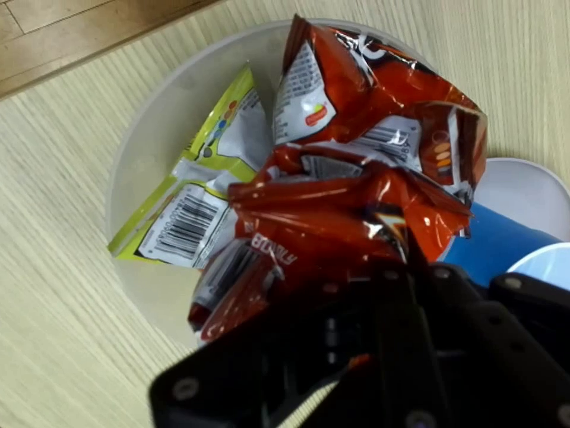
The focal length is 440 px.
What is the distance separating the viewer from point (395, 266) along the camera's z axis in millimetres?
132

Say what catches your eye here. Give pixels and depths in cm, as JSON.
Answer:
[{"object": "crinkled red chip bag", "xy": [309, 219], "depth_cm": 13.8}, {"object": "yellow bag", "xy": [193, 217], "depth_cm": 23.2}]

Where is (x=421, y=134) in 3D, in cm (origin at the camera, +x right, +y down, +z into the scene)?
(5.3, -3.1, 16.5)

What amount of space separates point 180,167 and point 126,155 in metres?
0.05

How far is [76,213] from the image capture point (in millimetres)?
294

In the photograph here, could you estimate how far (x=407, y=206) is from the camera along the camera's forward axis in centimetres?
14.9

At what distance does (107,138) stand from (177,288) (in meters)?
0.12

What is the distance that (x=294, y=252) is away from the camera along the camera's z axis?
140mm

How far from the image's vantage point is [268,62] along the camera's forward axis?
262 mm

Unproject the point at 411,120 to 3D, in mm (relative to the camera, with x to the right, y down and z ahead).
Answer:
(49, -36, 165)

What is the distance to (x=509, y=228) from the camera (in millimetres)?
285

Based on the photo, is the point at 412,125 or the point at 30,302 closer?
the point at 412,125

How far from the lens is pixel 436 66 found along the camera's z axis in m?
0.31

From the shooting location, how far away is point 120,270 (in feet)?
1.05

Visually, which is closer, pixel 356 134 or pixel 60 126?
pixel 356 134

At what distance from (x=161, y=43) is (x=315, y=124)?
0.14 metres

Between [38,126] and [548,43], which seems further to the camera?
[548,43]

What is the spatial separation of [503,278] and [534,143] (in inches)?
11.63
